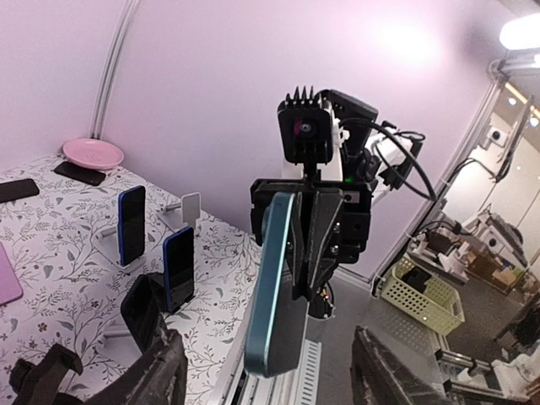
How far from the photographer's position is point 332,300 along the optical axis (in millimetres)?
679

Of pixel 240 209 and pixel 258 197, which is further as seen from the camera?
pixel 240 209

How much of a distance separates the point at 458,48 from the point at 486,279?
4.699 m

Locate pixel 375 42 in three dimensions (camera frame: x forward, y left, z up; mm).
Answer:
(601, -263, 382)

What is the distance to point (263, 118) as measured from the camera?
0.728 metres

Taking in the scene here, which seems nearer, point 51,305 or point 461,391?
point 51,305

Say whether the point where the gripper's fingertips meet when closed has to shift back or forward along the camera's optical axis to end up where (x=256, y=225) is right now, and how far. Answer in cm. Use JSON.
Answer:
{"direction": "forward", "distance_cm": 16.6}

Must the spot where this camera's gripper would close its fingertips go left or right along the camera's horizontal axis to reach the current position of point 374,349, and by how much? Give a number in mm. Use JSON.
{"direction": "right", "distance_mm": 32}

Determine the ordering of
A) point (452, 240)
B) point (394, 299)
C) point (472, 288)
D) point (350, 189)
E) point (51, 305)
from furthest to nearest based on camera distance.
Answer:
point (472, 288), point (452, 240), point (394, 299), point (51, 305), point (350, 189)

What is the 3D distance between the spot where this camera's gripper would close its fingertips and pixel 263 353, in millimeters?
10

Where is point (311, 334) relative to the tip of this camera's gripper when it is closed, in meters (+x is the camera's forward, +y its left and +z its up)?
(0.467, -0.093, -0.237)

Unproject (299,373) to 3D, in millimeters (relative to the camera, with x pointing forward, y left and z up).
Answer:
(459, -58, -319)

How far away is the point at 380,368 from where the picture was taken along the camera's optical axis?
0.065 meters

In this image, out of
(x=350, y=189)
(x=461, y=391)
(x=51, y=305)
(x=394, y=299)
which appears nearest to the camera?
(x=350, y=189)

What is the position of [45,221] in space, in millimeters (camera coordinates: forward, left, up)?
(491, 475, -49)

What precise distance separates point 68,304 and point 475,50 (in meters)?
1.039

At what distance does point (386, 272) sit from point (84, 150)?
99.9 centimetres

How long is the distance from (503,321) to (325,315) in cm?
401.5

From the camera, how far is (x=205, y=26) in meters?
0.671

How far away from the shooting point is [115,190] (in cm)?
70.1

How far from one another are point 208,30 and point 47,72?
44.7cm

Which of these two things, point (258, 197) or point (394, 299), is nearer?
point (258, 197)

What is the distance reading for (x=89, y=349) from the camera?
333 millimetres

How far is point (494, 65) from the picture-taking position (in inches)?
20.40

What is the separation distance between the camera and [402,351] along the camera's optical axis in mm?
604

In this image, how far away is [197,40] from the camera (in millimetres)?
688

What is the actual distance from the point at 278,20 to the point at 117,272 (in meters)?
0.682
